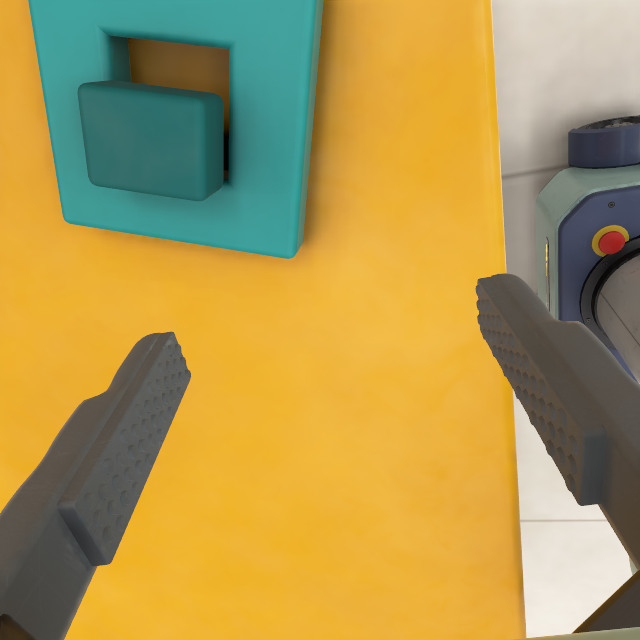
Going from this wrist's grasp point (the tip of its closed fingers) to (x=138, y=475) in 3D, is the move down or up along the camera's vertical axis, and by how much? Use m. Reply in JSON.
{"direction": "down", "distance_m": 0.030}

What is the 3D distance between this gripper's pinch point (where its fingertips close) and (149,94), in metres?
0.121

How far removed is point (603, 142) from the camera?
0.748 meters

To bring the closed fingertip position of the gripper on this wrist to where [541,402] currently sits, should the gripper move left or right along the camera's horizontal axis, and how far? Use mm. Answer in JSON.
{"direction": "right", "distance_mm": 38}

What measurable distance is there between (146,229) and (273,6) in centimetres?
11.3

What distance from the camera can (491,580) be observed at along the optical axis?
0.349 m

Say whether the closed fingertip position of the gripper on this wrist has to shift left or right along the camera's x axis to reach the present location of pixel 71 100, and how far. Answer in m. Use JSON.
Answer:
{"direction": "left", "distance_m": 0.111}

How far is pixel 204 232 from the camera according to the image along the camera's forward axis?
23.7 cm

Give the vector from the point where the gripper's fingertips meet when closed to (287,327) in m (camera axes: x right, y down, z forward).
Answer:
(-0.020, 0.002, 0.145)

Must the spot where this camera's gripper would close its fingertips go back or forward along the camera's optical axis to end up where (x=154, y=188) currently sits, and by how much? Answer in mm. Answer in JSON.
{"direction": "forward", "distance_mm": 68}

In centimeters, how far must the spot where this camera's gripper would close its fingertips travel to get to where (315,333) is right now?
14.4

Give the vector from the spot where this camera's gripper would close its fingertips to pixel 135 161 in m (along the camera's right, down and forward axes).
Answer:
(-0.075, -0.066, 0.064)

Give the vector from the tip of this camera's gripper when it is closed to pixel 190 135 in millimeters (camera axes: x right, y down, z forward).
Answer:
(-51, -73, 55)

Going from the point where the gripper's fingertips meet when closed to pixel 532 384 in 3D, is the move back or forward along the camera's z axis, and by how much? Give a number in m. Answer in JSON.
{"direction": "back", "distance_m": 0.042}

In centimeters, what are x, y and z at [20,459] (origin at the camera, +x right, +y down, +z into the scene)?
(-22.7, 10.6, 37.7)

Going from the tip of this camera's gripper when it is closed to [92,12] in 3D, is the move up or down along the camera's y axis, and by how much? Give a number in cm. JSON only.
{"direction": "up", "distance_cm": 12.6}

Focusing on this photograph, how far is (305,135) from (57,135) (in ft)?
0.377

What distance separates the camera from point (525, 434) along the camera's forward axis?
1178mm

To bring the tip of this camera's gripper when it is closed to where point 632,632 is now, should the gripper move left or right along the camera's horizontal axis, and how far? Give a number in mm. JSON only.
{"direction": "right", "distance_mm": 21}

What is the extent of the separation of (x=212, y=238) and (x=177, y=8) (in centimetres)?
9.3
